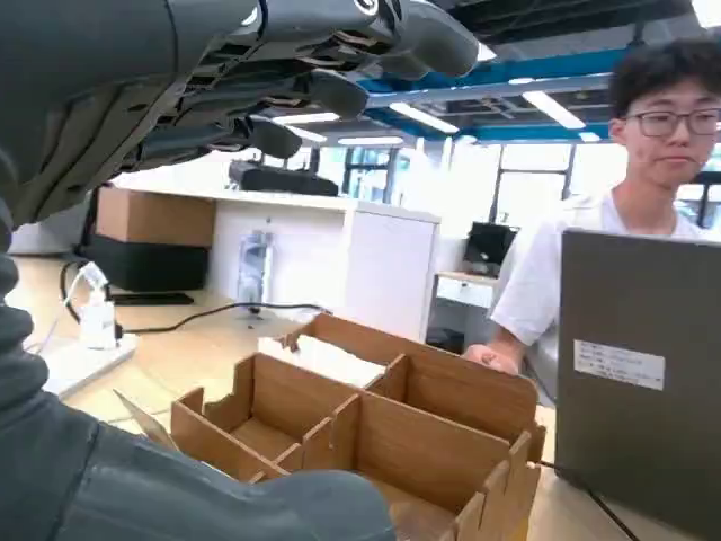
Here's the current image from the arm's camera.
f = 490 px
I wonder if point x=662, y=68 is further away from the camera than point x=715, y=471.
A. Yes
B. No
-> A
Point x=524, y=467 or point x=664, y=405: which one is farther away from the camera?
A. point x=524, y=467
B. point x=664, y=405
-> B
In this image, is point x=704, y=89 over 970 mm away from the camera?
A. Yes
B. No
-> B
